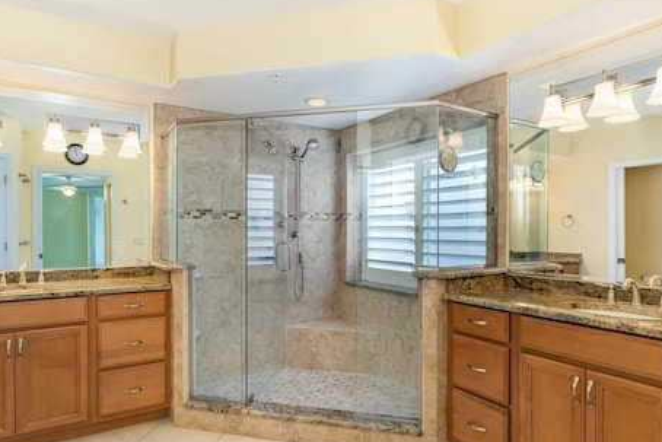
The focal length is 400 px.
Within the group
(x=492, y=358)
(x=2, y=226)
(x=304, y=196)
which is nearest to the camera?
(x=492, y=358)

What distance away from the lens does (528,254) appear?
8.28ft

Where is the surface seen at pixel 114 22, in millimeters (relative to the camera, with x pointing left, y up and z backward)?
(1359, 1237, -2438)

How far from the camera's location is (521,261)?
256cm

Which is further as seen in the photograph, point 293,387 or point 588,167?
point 293,387

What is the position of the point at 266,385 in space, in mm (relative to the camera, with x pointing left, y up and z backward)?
(484, -1209, -2882)

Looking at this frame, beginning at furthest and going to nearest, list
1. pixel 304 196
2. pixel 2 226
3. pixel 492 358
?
1. pixel 304 196
2. pixel 2 226
3. pixel 492 358

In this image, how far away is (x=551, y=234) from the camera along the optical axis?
2406 millimetres

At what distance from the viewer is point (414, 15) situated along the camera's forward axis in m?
2.30

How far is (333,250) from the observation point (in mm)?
3857

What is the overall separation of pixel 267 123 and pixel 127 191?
45.8 inches

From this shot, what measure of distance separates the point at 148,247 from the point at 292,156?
1453 mm

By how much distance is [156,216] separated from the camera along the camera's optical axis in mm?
2967

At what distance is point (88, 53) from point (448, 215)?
252 centimetres

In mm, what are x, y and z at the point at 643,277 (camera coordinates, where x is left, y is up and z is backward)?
(-1497, -278, -2064)

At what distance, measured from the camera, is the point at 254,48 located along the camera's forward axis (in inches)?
97.5

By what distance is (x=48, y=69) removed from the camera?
7.68ft

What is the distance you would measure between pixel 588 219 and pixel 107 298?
9.13 feet

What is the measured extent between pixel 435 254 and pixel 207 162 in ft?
5.63

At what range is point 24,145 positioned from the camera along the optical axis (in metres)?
2.58

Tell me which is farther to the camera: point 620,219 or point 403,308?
point 403,308

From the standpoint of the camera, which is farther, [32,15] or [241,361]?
[241,361]

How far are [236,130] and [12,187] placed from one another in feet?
5.05
